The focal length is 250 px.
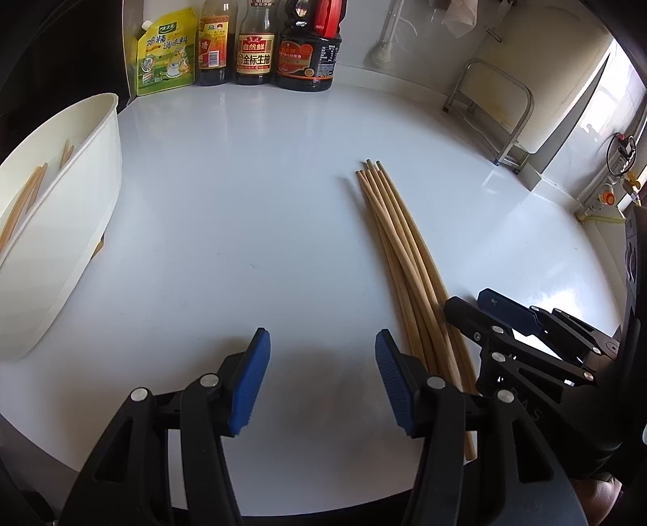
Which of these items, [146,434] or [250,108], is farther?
[250,108]

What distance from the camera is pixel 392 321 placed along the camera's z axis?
5.95 inches

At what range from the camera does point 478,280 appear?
0.185 metres

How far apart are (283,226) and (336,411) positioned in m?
0.126

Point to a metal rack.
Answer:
(491, 109)

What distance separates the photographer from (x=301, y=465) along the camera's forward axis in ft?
0.324

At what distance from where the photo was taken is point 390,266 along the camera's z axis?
6.75 inches

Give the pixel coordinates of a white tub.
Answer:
(61, 227)

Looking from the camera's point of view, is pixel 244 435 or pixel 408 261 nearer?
pixel 244 435

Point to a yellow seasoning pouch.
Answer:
(164,53)

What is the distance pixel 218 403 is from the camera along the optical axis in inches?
2.73

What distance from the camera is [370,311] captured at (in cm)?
15.2

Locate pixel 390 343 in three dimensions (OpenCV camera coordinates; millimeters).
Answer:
(30, 32, 105)

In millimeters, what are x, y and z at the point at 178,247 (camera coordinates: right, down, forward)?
(-100, -17, 149)

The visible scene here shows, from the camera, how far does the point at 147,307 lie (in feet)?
0.407

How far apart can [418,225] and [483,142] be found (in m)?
0.347

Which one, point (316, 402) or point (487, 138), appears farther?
point (487, 138)

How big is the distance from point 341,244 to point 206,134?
0.201 meters

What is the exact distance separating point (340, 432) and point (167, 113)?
41.3 cm

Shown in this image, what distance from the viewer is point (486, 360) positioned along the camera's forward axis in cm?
9.1
